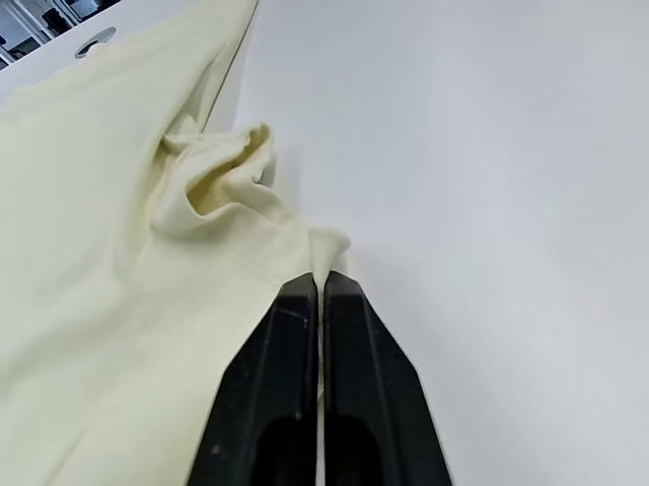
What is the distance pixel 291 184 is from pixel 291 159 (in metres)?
0.02

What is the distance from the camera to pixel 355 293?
0.258 feet

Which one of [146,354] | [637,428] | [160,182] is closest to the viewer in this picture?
[637,428]

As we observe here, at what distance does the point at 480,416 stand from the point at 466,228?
0.202 ft

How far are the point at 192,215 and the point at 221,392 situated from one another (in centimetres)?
9.4

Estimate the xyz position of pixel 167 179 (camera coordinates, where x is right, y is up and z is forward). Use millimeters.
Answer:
(-86, 44, 169)

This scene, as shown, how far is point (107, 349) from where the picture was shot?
123mm

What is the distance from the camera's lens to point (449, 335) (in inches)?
3.79

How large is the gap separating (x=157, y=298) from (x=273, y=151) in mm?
90

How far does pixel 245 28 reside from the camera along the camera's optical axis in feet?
0.84

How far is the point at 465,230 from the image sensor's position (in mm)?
111

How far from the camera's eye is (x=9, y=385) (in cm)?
12.9

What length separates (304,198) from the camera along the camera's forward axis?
13.9cm

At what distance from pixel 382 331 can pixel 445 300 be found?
4.3 cm

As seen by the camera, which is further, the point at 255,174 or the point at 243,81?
the point at 243,81

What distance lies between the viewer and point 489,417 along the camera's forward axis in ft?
0.28

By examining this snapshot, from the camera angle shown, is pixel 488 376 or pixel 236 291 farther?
pixel 236 291

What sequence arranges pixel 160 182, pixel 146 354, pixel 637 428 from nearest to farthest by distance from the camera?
pixel 637 428, pixel 146 354, pixel 160 182

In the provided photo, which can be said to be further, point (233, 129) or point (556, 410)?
point (233, 129)

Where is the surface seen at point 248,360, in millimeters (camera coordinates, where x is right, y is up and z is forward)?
(-16, -21, 63)

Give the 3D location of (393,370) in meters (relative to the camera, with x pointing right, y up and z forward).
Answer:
(0.014, -0.022, 0.061)

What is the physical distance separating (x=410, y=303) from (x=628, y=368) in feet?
0.20

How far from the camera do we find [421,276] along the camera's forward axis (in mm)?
108
